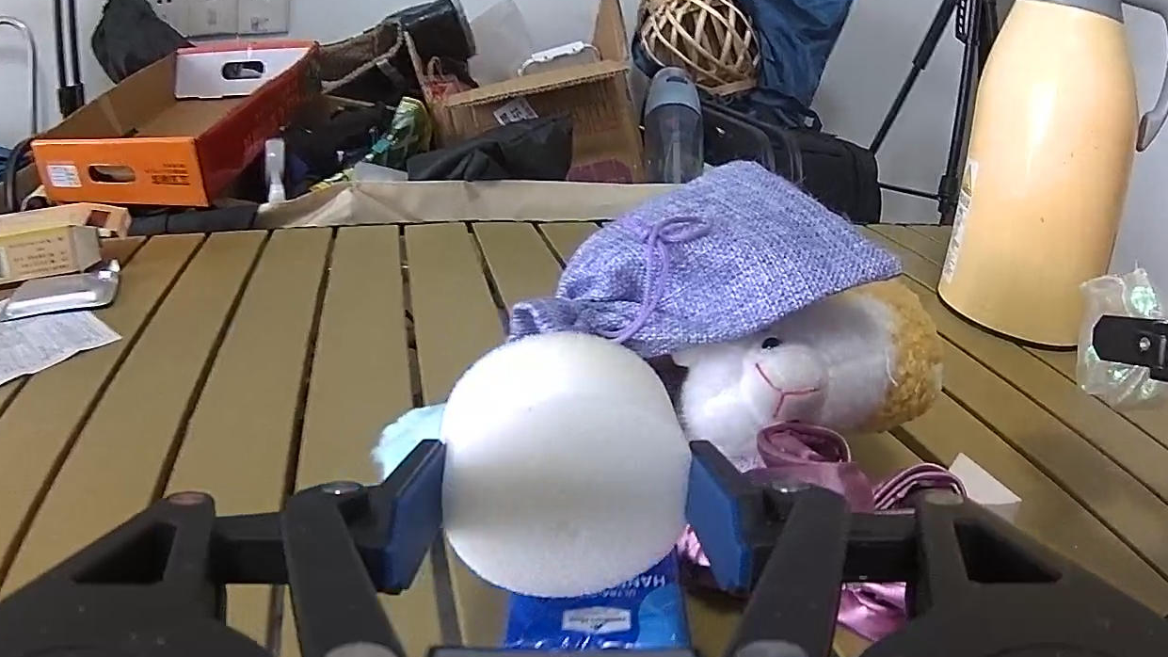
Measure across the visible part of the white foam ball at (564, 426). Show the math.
Real span ≈ 5.7 cm
Edge pixels: (562, 332), (570, 595)
Span in the image = √((570 − 562)² + (595 − 332)²) = 263 px
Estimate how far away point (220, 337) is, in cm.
39.8
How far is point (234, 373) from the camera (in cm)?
35.6
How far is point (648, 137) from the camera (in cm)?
82.3
